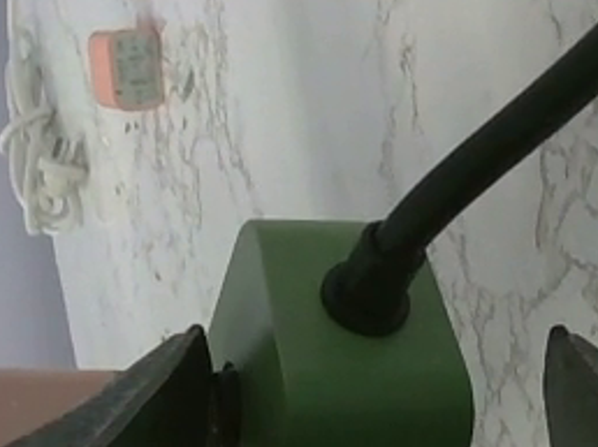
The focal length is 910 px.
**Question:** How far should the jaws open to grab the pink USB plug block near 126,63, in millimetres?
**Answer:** 37 millimetres or so.

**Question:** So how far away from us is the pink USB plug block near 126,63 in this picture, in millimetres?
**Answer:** Approximately 462 millimetres.

